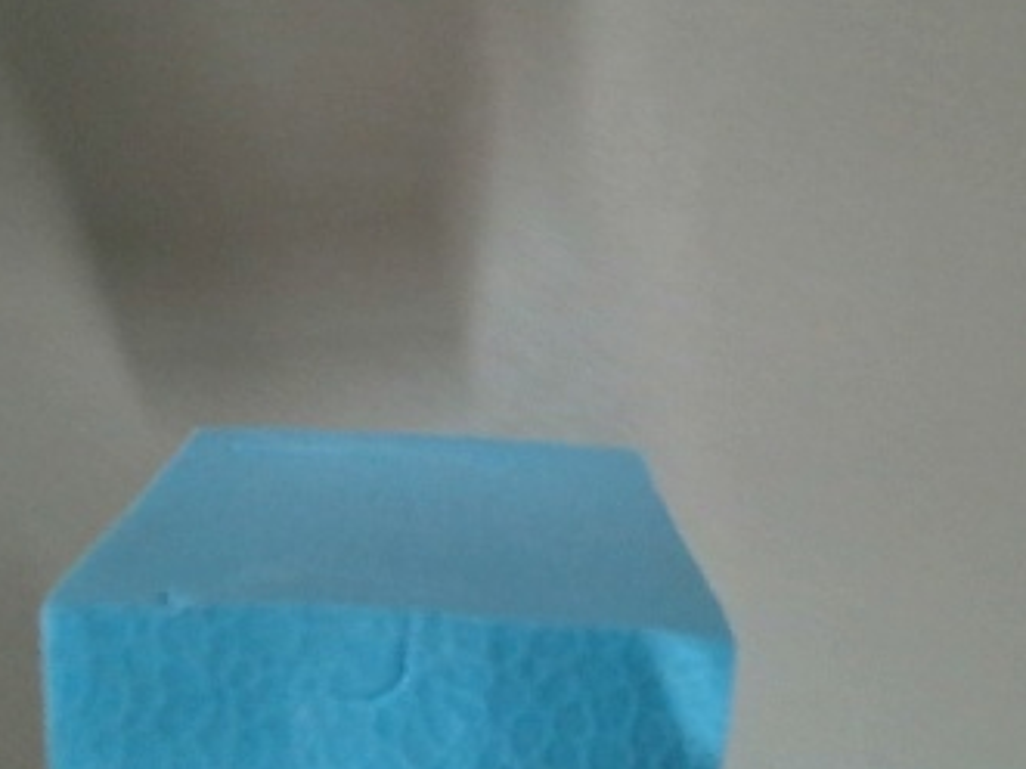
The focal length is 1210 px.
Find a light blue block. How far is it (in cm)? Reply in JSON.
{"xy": [389, 693], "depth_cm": 10.2}
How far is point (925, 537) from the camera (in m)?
0.26
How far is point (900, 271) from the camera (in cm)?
23.0
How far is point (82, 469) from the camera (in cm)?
22.6
